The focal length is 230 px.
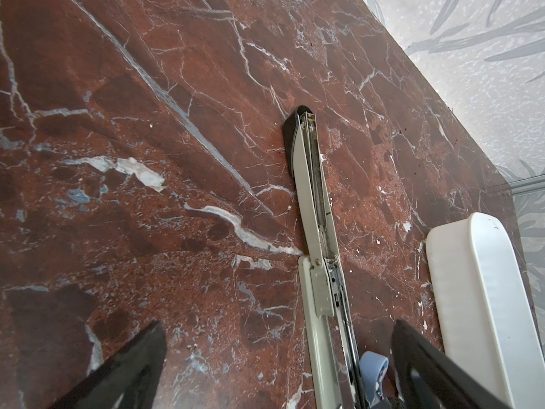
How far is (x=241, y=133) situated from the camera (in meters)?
0.21

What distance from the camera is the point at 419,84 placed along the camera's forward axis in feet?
1.57

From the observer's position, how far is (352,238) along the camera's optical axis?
0.26 m

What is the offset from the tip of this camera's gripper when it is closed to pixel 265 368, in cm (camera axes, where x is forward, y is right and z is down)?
(8.3, -0.6, 6.8)

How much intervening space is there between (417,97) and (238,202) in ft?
1.52

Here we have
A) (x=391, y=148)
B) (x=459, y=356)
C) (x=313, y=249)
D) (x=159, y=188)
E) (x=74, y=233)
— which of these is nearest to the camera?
(x=74, y=233)

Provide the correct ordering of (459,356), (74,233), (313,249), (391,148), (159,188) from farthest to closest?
(391,148)
(459,356)
(313,249)
(159,188)
(74,233)

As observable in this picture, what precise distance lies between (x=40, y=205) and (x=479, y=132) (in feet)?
2.89

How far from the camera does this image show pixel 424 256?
33.8 centimetres

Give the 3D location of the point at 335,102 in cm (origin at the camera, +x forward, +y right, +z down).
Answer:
(30.3, 8.4, -12.7)

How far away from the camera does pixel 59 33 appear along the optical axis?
0.512ft

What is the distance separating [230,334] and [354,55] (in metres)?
0.40

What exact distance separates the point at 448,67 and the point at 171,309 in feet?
2.27

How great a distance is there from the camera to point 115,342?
0.445ft

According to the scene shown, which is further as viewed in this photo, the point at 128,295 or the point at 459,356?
the point at 459,356

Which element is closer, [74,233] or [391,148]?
[74,233]

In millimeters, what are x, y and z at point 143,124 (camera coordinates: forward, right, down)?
(171, -95, -55)

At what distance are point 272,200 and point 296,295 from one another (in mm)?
83

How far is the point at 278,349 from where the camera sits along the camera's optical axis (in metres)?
0.19

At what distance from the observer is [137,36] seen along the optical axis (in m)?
0.18

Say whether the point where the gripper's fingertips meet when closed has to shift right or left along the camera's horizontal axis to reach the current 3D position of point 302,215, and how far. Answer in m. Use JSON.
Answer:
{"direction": "right", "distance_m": 0.026}

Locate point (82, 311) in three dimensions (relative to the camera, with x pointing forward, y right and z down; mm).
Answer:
(131, -107, 56)

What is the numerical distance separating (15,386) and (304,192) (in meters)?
0.20

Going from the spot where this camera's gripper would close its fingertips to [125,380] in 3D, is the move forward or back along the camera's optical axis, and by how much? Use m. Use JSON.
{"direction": "back", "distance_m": 0.021}

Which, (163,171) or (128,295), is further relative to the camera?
(163,171)

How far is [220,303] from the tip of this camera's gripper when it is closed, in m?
0.09

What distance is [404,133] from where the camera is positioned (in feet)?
1.29
